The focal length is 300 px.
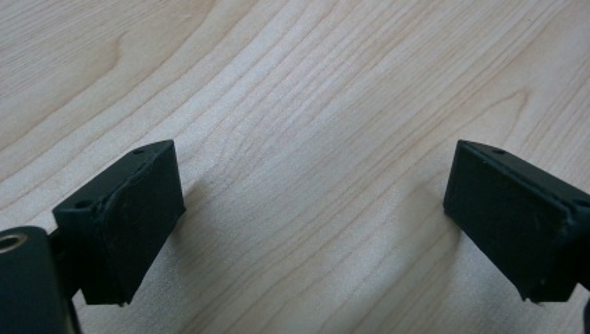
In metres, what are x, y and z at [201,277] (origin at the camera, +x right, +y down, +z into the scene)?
(-0.029, 0.034, 0.092)

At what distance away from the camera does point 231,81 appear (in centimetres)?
11.9

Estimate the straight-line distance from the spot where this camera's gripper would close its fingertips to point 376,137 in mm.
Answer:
26

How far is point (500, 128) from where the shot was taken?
11.3 centimetres

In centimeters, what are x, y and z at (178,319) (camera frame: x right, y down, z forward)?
(-3.4, 4.5, 8.8)

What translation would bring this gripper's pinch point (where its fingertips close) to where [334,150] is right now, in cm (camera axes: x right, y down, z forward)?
(0.9, -0.1, 0.1)

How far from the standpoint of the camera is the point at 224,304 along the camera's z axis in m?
0.090

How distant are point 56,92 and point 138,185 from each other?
8.0cm

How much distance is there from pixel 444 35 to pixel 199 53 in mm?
105

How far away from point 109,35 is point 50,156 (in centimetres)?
5.6

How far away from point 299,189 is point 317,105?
0.114ft

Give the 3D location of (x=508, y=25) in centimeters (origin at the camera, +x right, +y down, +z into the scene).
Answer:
(9.5, -6.3, 13.3)

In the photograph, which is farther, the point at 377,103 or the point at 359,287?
the point at 377,103

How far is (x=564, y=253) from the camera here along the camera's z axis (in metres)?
0.058

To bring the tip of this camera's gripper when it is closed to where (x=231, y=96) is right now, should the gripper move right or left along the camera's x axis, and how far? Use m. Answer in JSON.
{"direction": "left", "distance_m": 0.029}

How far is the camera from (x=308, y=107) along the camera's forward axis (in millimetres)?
115

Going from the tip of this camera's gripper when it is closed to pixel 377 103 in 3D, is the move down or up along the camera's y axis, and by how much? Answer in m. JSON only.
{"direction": "up", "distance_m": 0.020}

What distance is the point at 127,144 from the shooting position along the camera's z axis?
0.109 m

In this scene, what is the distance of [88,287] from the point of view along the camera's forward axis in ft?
0.208

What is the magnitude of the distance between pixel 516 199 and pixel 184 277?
0.091 meters

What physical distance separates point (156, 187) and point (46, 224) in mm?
52

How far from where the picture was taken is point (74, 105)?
0.114 metres

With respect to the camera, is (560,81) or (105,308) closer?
(105,308)

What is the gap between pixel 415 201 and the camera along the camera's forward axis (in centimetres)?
10.2
